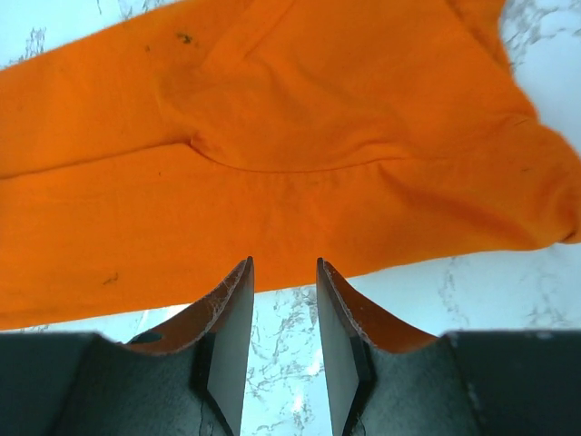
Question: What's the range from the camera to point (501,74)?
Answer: around 191 millimeters

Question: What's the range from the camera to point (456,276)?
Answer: around 222 millimeters

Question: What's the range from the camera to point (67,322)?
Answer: around 274 millimeters

